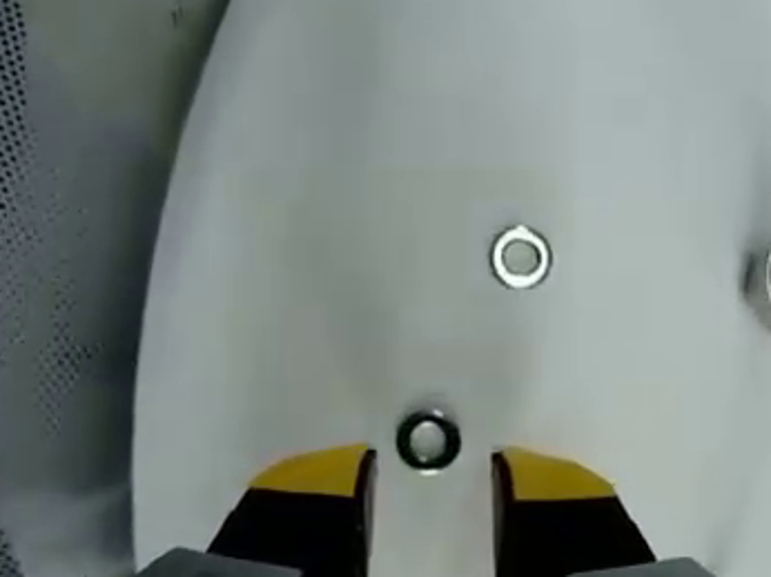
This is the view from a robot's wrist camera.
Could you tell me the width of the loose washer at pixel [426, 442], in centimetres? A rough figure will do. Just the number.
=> 2
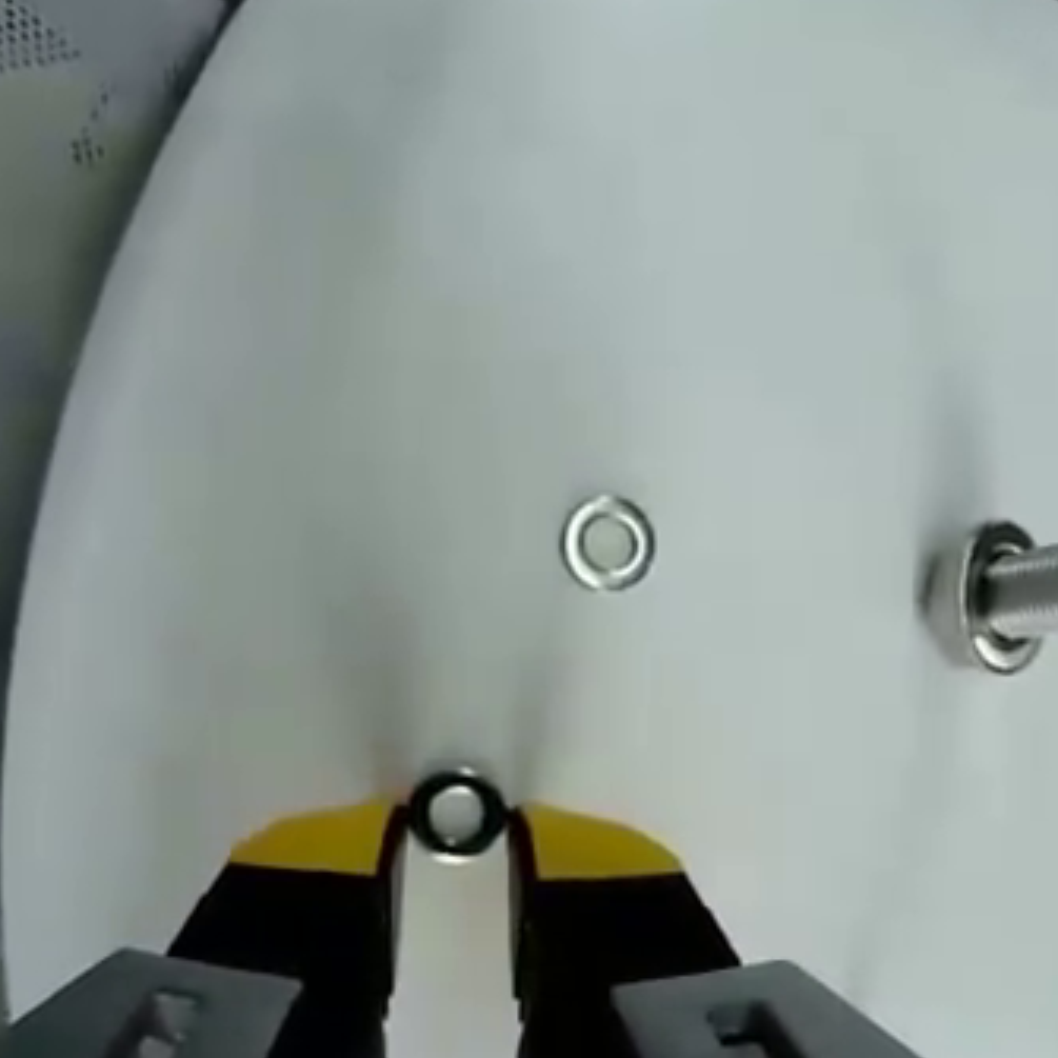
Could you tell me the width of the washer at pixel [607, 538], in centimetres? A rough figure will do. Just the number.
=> 2
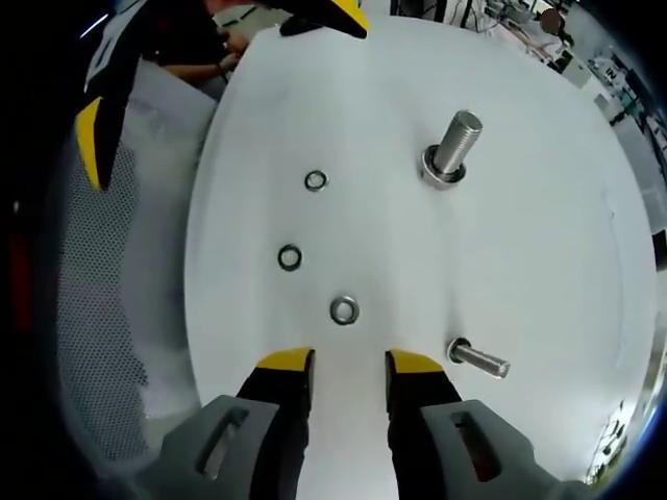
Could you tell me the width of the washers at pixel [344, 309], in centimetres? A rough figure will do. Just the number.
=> 2
